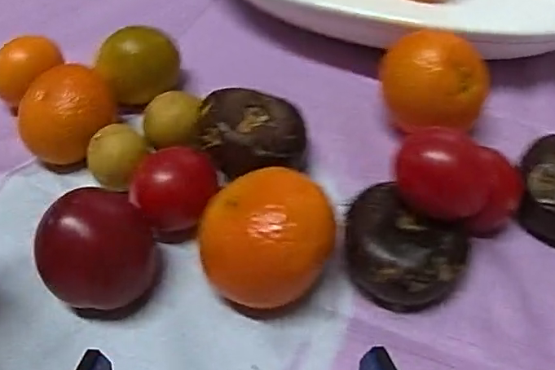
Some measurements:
How wide should I open the fingers to get around the dark red plum, in centimeters? 4.1
checking depth order, the white oval plate or the dark red plum nearer the camera? dark red plum
